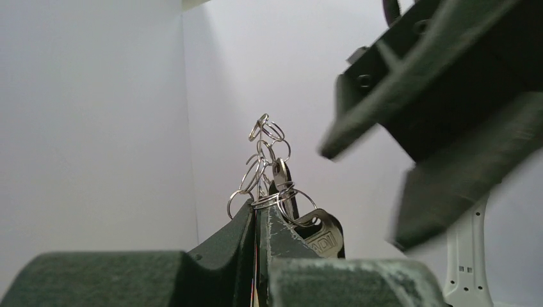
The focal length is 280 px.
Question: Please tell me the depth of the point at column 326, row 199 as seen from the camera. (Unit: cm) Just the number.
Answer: 82.0

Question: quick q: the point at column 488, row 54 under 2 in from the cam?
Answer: No.

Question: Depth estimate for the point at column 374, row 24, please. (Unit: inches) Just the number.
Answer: 28.6

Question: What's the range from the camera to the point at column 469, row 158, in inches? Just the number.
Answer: 2.8

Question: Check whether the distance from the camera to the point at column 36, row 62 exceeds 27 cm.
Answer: Yes.

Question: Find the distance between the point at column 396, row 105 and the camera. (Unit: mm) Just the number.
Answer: 71

